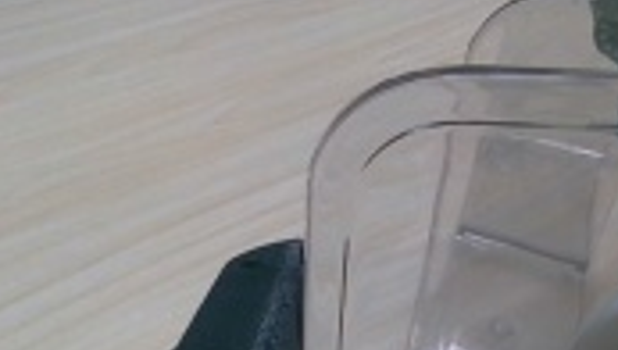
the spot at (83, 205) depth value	29.5 centimeters.
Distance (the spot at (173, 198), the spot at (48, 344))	8.0 centimeters.
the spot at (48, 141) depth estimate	33.0 centimeters.
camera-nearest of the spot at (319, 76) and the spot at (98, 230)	The spot at (98, 230).
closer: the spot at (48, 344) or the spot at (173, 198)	The spot at (48, 344).
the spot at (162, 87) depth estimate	37.1 centimeters.
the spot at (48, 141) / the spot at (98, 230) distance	6.5 centimeters.
